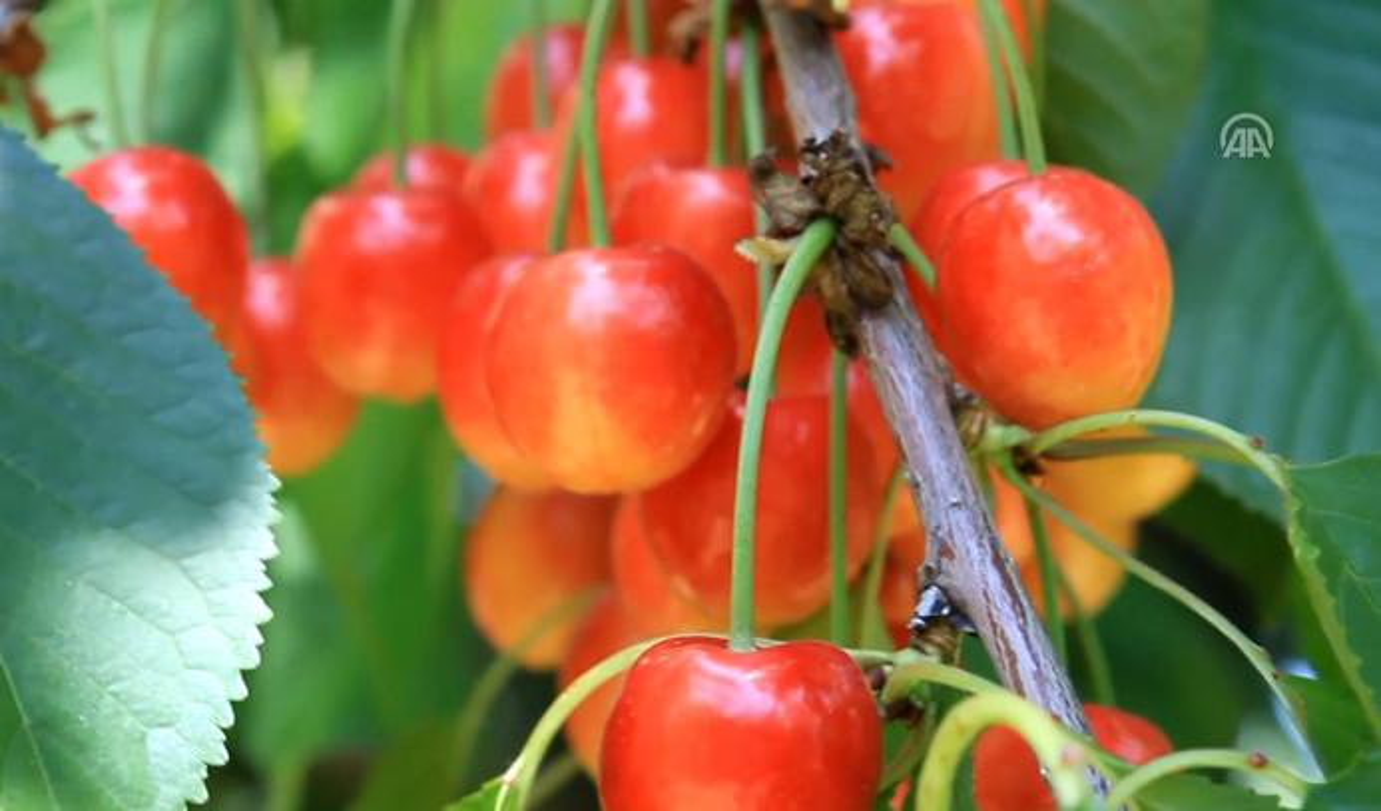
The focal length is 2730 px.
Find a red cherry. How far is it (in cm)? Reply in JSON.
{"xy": [1055, 297], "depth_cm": 24.6}
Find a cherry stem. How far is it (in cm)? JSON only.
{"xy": [758, 419], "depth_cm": 23.3}
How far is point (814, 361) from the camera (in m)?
0.28
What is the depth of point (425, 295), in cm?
31.6
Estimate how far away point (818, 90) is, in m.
0.28
